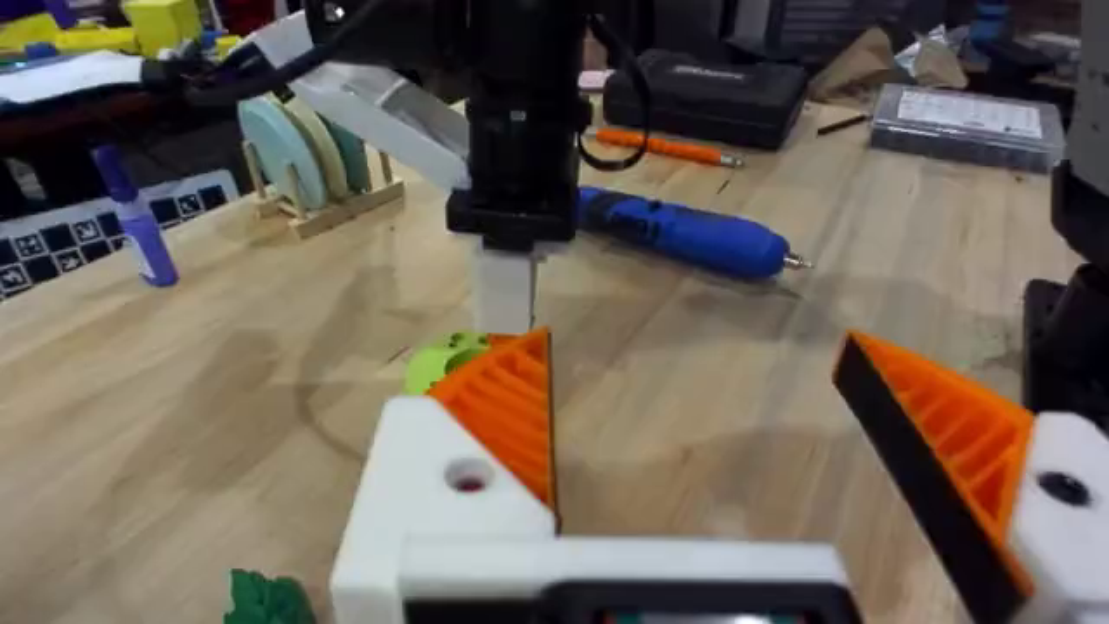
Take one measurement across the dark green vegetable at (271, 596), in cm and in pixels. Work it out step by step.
Physical span ≈ 3.3 cm
Edge pixels: (231, 596), (307, 596)
Span in the image = 307 - 231 = 76 px
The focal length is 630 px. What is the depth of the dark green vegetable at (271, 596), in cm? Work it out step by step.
Distance = focal length · physical span / span in the image = 630 · 3.3 / 76 = 27.4 cm
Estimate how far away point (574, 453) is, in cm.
37.8
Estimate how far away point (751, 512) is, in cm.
34.5
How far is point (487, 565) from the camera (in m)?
0.101
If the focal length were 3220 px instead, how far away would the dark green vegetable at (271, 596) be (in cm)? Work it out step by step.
Distance = focal length · physical span / span in the image = 3220 · 3.3 / 76 = 139.8 cm
